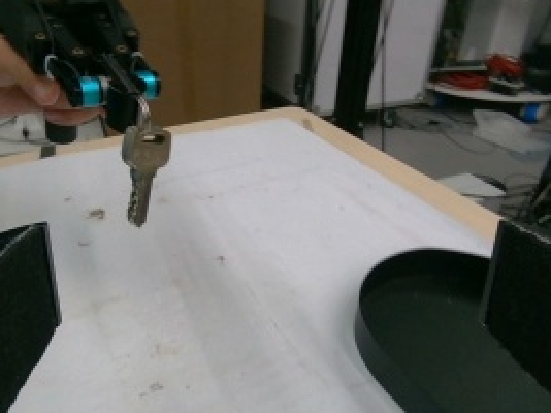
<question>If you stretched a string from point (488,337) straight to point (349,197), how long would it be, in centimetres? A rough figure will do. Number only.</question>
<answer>22</answer>
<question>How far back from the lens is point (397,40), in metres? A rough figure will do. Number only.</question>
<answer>2.56</answer>
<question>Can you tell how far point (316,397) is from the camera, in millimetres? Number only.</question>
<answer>291</answer>
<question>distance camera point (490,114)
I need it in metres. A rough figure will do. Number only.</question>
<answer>2.80</answer>
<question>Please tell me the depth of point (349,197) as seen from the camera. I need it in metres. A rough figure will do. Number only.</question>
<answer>0.52</answer>
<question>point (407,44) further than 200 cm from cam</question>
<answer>Yep.</answer>
